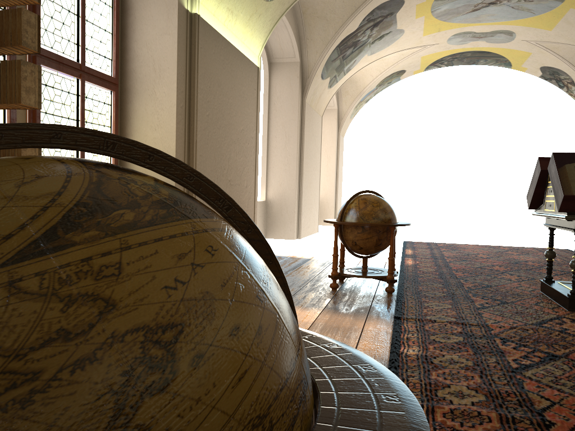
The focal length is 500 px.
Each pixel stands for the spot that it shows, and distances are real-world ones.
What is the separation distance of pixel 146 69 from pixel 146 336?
7239 mm

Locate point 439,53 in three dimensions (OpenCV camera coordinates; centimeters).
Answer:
(628, -711, 2052)

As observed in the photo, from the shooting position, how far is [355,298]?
21.6 feet

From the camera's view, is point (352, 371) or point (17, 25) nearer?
point (352, 371)

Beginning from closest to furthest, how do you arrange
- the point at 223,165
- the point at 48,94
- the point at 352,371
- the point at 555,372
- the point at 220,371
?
the point at 220,371, the point at 352,371, the point at 555,372, the point at 48,94, the point at 223,165

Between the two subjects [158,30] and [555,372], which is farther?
[158,30]

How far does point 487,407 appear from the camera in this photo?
317 centimetres

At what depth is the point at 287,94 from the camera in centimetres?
1468

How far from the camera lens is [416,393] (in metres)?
3.35

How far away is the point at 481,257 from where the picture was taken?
11.6 m

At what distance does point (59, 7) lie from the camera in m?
5.95

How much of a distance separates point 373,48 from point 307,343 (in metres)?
17.4

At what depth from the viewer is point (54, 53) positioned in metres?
5.82

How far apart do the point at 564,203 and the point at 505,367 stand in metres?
2.78

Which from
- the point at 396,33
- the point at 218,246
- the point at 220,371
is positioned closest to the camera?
the point at 220,371

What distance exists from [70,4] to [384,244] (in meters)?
5.13

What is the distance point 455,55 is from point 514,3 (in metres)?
5.67

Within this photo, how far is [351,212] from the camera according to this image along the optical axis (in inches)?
278

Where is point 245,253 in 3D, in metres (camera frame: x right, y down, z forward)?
(-0.07, 0.05, 0.80)

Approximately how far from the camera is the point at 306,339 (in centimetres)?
122

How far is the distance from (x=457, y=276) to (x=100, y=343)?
8572 millimetres

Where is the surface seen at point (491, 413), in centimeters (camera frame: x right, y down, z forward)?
(125, 115, 305)
